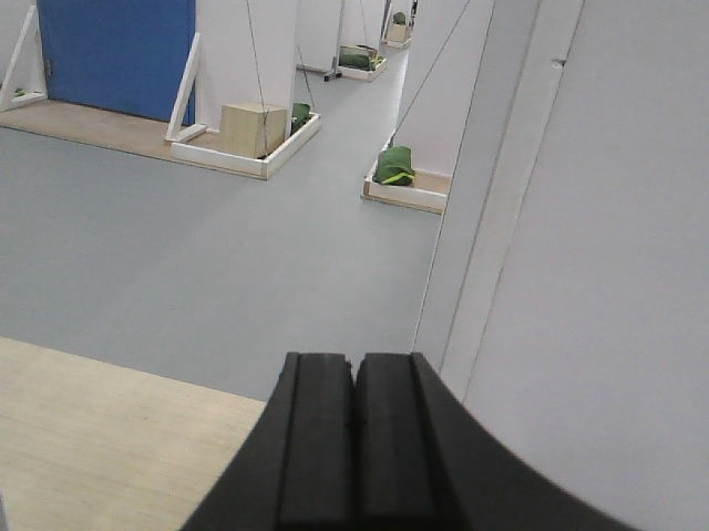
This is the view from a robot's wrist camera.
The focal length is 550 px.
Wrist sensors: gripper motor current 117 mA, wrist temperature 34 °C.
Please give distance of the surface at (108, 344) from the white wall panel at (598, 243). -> About 4.8 feet.
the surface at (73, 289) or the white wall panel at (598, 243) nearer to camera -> Looks like the white wall panel at (598, 243).
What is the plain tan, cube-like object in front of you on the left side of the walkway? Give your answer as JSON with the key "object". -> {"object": "box"}
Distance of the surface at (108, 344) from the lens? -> It's roughly 5.2 feet from the lens.
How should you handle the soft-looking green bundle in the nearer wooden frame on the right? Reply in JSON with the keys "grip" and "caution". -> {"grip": "close gently around a thick part of the bundle", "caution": "avoid snagging the cable that runs down near it"}
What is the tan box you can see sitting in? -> It is sitting in a low white wooden frame on the floor.
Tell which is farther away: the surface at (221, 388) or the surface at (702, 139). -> The more distant is the surface at (221, 388).
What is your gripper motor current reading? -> 117 mA
